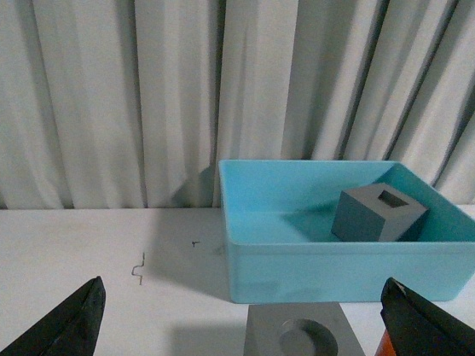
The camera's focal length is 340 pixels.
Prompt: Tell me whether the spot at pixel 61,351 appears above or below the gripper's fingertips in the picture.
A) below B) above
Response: A

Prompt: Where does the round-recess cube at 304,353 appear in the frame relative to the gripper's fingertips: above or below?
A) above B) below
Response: B

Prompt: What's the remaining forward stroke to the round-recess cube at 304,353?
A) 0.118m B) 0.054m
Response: A

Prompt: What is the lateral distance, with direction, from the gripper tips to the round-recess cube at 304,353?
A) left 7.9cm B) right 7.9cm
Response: B

